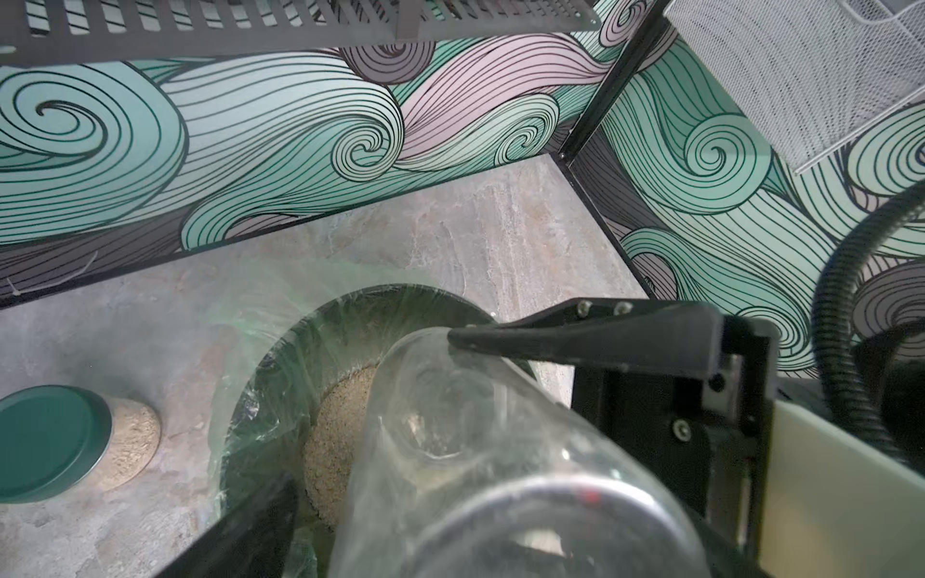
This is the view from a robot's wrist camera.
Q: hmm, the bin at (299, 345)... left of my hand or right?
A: Should be left.
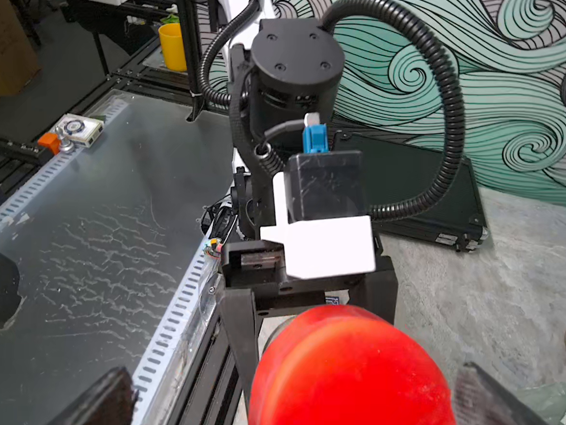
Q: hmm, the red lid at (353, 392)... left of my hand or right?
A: Should be right.
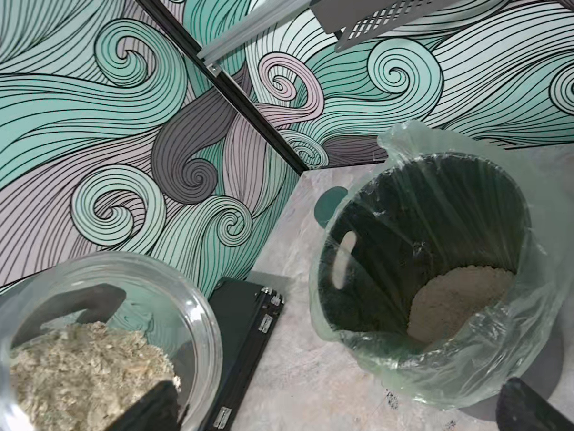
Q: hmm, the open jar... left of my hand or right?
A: Should be left.
